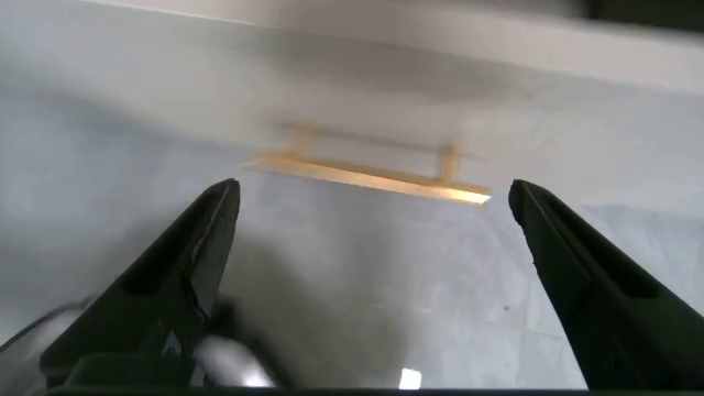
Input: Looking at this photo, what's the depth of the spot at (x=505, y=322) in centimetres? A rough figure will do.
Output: 61 cm
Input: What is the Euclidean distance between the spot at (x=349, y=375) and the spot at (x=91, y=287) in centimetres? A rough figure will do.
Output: 50 cm
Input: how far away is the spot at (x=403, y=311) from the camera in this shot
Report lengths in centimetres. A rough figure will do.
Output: 62 cm
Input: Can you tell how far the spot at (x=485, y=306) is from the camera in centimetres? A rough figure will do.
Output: 61 cm
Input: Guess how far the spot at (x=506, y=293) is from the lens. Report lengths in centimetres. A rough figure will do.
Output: 62 cm
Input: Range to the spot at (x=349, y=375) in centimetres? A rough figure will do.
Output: 62 cm
